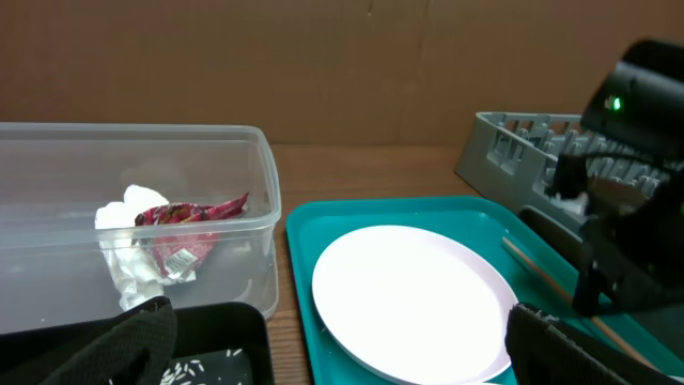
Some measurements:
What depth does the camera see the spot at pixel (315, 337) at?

0.27 m.

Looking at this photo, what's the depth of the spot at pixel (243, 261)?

0.25 m.

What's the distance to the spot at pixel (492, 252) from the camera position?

0.41 m.

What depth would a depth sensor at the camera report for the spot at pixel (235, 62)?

0.53 m.

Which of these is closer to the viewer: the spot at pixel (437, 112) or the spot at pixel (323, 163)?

The spot at pixel (323, 163).

